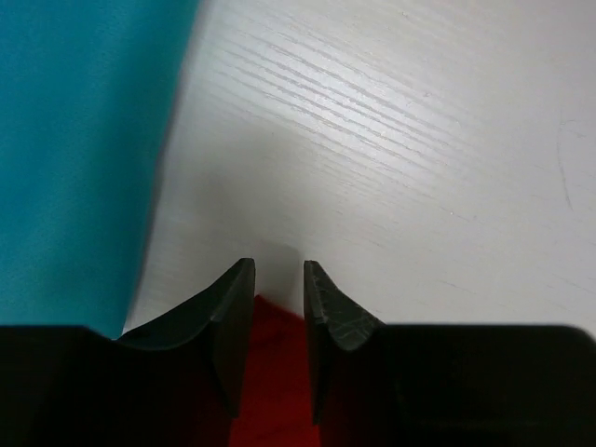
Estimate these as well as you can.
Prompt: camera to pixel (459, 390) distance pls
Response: 3.1 cm

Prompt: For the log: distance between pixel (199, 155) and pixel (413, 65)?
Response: 9.4 cm

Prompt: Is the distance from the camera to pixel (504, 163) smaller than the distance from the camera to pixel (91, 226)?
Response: nope

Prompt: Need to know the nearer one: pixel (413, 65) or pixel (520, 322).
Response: pixel (413, 65)

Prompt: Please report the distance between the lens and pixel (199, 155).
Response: 15.1 cm

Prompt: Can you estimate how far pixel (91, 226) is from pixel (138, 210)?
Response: 1.8 cm

